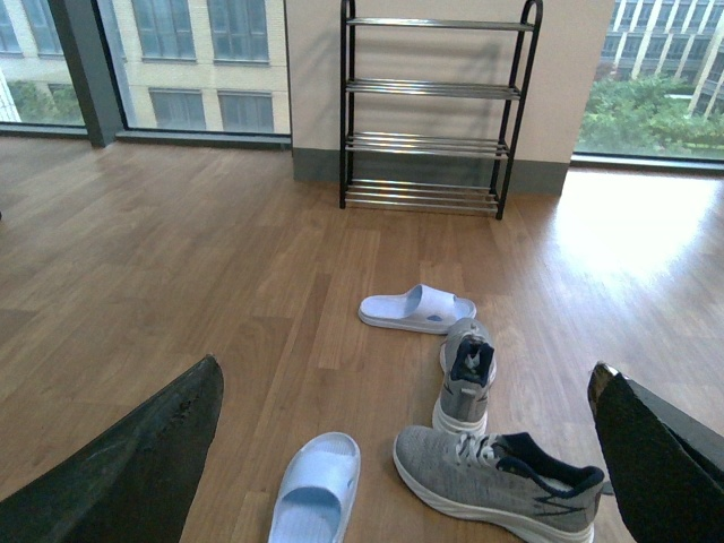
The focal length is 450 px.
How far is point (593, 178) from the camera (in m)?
1.730
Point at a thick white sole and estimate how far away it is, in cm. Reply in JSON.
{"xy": [438, 503], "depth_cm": 57.5}
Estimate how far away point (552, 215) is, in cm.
142.2
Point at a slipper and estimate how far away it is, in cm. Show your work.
Pixel: (318, 491)
Opposite edges: (282, 482), (353, 499)
Apparent size = sqrt((353 - 282)^2 + (499 - 482)^2) = 73 px
Actual size ≈ 9.3 cm
Distance from the camera = focal length * actual size / apparent size = 450 * 9.3 / 73 = 57.3 cm
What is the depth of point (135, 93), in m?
1.954
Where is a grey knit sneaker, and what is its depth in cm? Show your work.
Pixel: (499, 480)
Opposite edges: (395, 442), (596, 511)
Apparent size = sqrt((596 - 395)^2 + (511 - 442)^2) = 213 px
Actual size ≈ 25.6 cm
Distance from the camera = focal length * actual size / apparent size = 450 * 25.6 / 213 = 54.1 cm
